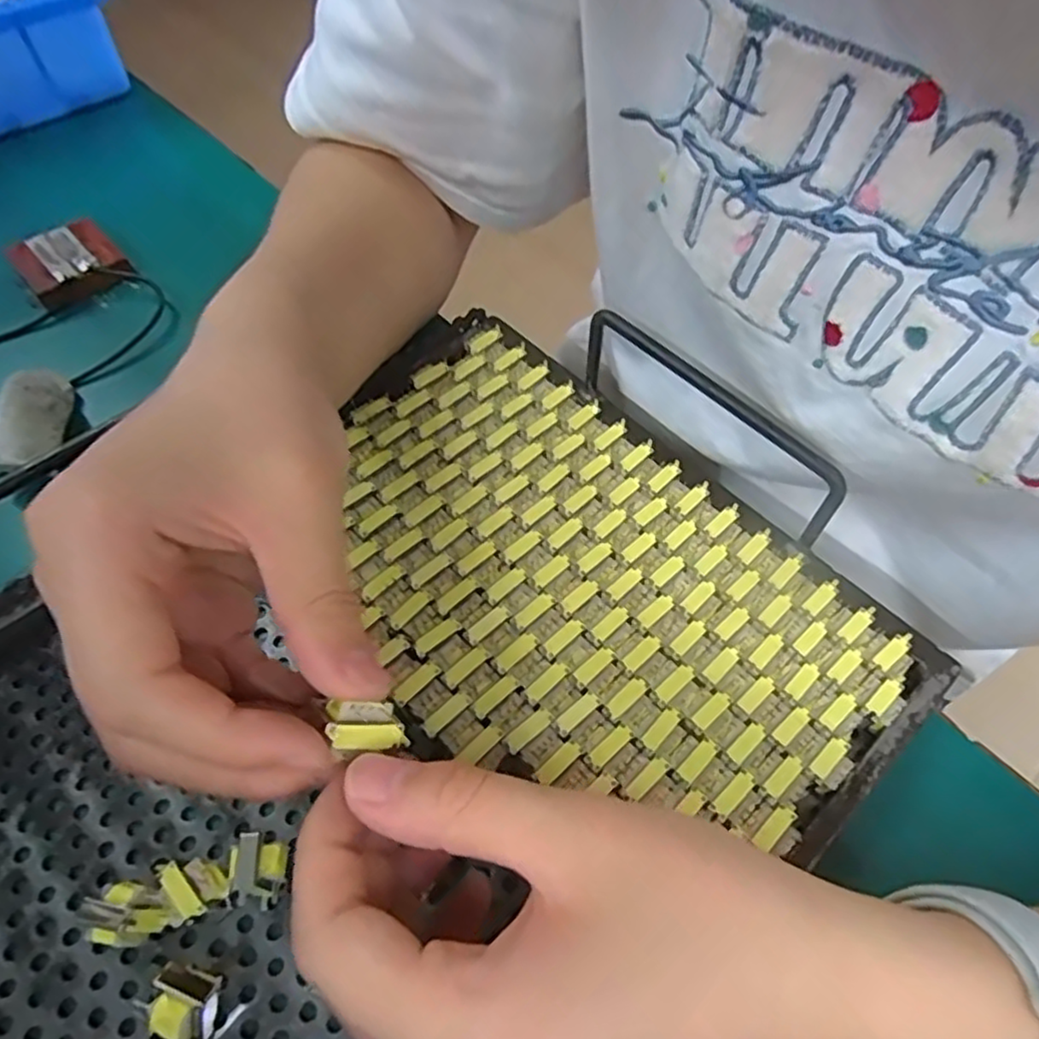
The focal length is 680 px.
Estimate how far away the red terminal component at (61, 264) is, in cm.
37.2
